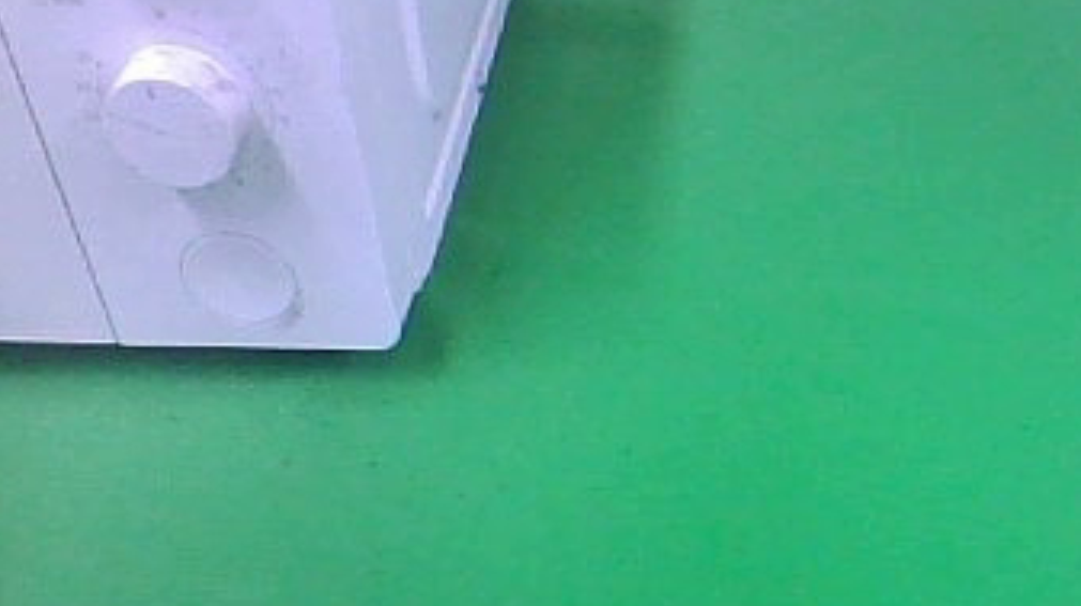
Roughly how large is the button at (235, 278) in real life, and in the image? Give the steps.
True size ≈ 3.4 cm
Endpoints: (184, 278), (296, 278)
Size in the image = 296 - 184 = 112 px
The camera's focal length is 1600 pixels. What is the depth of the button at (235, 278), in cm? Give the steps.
Depth = focal length * true size / size in the image = 1600 * 3.4 / 112 = 48.6 cm
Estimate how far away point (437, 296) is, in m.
0.568
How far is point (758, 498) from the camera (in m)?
0.498
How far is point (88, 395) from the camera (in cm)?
53.3
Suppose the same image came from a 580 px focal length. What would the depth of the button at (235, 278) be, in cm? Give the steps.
Depth = focal length * true size / size in the image = 580 * 3.4 / 112 = 17.6 cm
